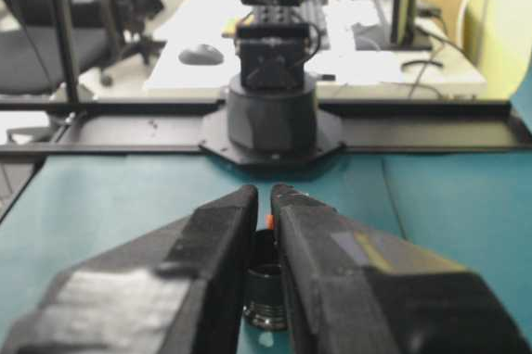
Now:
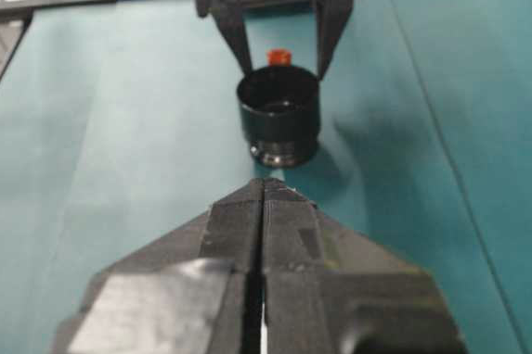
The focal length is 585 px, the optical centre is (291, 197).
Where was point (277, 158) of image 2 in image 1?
[267, 320]
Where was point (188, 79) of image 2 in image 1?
hidden
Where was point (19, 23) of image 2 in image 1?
[30, 166]
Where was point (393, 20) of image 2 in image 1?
[385, 195]
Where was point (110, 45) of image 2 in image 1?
[116, 194]
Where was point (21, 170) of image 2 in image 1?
[12, 307]
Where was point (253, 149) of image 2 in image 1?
[247, 307]
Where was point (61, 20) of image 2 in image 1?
[72, 167]
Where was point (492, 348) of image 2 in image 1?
out of view
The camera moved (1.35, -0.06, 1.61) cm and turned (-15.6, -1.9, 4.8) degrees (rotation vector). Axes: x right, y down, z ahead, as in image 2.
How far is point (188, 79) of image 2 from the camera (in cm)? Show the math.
Same point in image 1: hidden, so can't triangulate
Depth by eye ≈ 62.5 cm
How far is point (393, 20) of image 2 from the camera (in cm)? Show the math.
Same point in image 1: (385, 195)
Lens distortion: small
With the camera's turn undone = (385, 195) rotated by (15.6, 1.9, -4.8) degrees = (402, 22)
Disparity in x = 402 - 393 = 9 px, too small to triangulate
Depth by eye ≈ 68.7 cm
